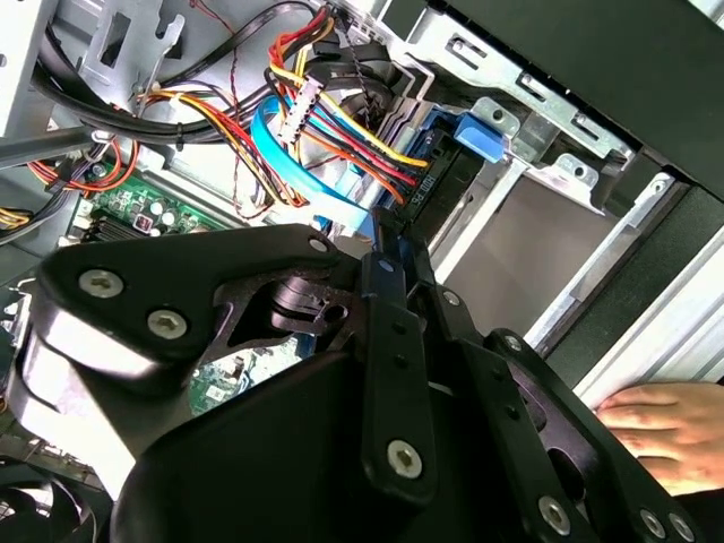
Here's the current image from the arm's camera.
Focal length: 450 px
[request] Depth estimate for the point at <476, 397>, please. Report lengths in mm.
[reply] 87 millimeters
[request] Depth estimate for the point at <44, 513>, please. Report lengths in mm.
[reply] 303 millimeters
[request] Depth estimate for the point at <473, 72>, please. Report lengths in mm.
[reply] 133 millimeters
[request] Depth estimate for the point at <571, 255>, please. Report lengths in mm.
[reply] 194 millimeters
[request] Depth estimate for the point at <264, 453>, please. Report lengths in mm.
[reply] 65 millimeters
[request] Depth estimate for the point at <666, 35>, please. Report lengths in mm.
[reply] 127 millimeters
[request] How distant is the point at <44, 513> from the point at <52, 143> (mm)?
[reply] 250 millimeters
[request] Camera-to-point at <52, 143> range (mm)?
[reply] 231 millimeters
